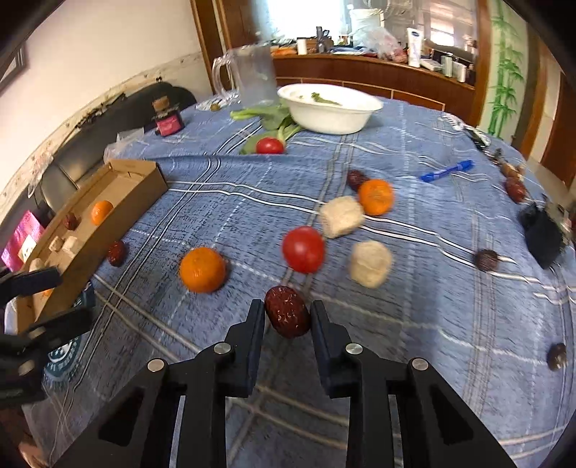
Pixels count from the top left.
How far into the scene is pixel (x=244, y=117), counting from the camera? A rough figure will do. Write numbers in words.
thirty-six centimetres

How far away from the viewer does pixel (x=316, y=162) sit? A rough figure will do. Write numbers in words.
twenty-three centimetres

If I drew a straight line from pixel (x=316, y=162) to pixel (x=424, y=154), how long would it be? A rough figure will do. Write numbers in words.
sixteen centimetres

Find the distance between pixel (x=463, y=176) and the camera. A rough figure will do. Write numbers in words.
twenty centimetres

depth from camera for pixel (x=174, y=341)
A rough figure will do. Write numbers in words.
thirteen centimetres

